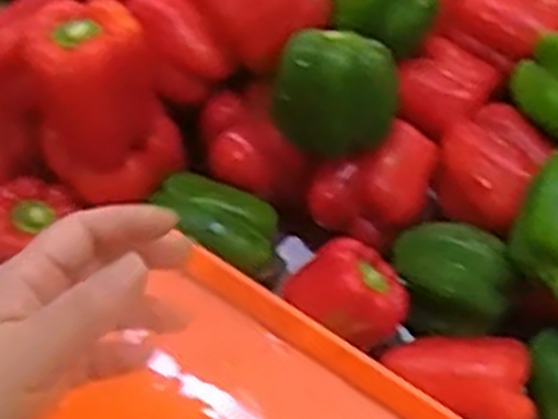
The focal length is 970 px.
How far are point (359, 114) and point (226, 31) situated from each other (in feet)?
0.37

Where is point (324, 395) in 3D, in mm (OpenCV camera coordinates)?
(26, 104, 542)

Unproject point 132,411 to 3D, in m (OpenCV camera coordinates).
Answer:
(-0.077, 0.107, 0.518)

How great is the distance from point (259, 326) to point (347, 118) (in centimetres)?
17.4

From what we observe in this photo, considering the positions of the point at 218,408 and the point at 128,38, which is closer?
the point at 218,408

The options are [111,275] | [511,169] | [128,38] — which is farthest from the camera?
[511,169]

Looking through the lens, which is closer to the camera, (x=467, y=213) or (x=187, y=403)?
(x=187, y=403)

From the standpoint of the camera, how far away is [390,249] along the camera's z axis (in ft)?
2.21

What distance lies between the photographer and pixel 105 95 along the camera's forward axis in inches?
24.68

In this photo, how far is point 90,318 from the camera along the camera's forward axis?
37.9 centimetres

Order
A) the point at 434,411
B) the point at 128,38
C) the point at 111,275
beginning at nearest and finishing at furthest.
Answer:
the point at 111,275
the point at 434,411
the point at 128,38

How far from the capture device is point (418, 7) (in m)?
0.69

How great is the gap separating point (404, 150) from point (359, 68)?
0.09 metres

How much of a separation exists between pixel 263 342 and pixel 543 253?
198mm

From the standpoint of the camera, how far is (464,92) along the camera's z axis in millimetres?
723

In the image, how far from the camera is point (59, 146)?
711 millimetres

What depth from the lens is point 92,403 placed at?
20.18 inches

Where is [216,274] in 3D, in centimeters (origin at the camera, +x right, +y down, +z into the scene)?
(-3.5, 3.6, 54.8)

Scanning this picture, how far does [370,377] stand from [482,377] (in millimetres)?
88

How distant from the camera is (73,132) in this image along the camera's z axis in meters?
0.66

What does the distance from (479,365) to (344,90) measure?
197 mm

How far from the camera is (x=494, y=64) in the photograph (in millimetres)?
742

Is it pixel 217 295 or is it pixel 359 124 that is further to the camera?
pixel 359 124
